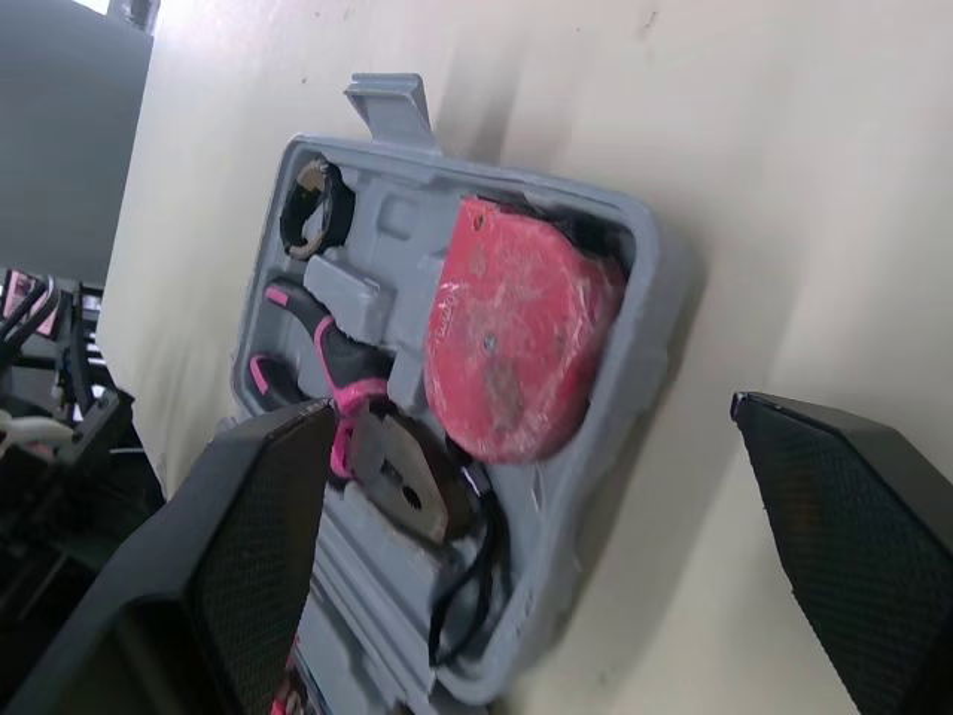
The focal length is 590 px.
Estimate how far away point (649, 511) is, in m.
0.120
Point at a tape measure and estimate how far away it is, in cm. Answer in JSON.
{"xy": [512, 341], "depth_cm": 12.9}
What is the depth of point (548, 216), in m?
0.138
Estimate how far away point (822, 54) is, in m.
0.105
